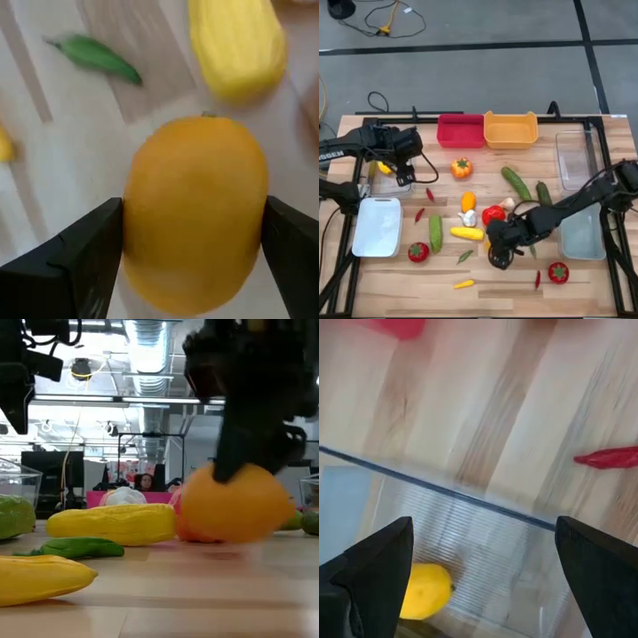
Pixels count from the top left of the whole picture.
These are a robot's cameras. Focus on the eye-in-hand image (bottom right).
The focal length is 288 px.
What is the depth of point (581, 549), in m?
0.088
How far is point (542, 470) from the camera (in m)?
0.251
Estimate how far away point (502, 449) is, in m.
0.257
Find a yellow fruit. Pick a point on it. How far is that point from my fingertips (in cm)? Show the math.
Where the fingertips would meet: at (484, 531), depth ≈ 11.0 cm
Yellow fruit: at (424, 590), depth ≈ 24.3 cm
Forward = object depth − fingertip depth = 24.3 − 11.0 = 13.3 cm
Right of the fingertips ≈ -3.8 cm
Down from the fingertips ≈ 7.4 cm
Total distance = √(forward² + right² + down²) = √(13.3² + (-3.8)² + 7.4²) = 15.7 cm
